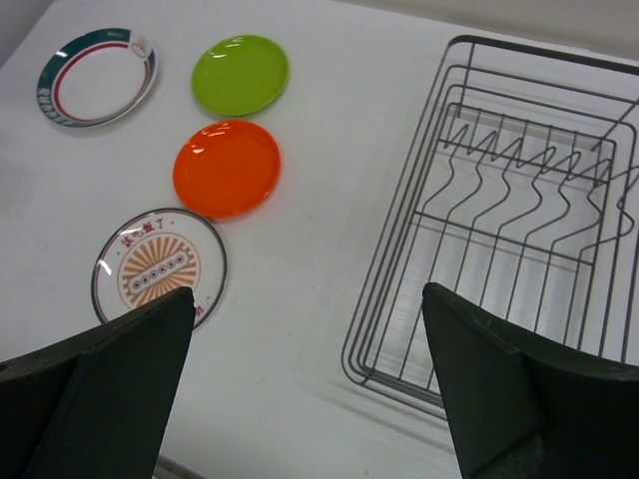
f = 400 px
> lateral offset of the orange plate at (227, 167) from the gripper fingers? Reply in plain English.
Something like 12.3 centimetres left.
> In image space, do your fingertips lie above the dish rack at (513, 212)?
No.
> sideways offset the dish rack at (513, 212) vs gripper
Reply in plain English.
Best guess: 24.4 centimetres right.
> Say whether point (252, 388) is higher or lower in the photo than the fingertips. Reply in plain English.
Point (252, 388) is lower in the photo.
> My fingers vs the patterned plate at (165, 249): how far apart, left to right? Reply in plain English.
Probably 19.9 centimetres left.
